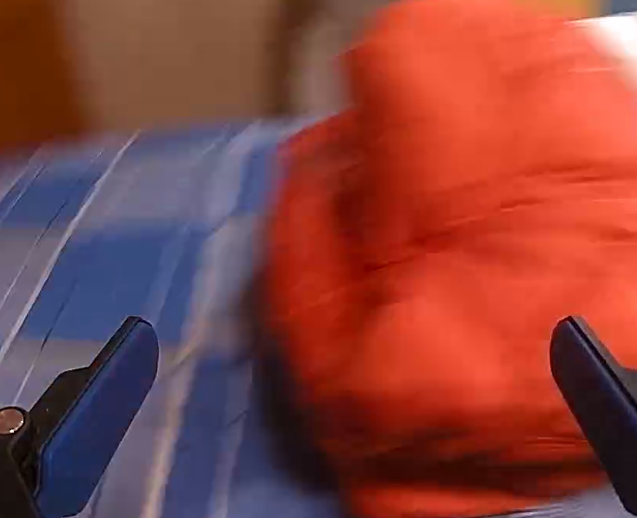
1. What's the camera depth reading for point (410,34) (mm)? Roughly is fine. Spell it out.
Two hundred twelve millimetres.
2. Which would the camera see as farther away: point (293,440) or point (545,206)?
Point (293,440).
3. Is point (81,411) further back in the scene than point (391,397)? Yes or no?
No.
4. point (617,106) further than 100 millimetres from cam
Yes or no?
Yes.
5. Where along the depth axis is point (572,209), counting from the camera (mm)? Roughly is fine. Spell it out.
One hundred eighty-one millimetres.
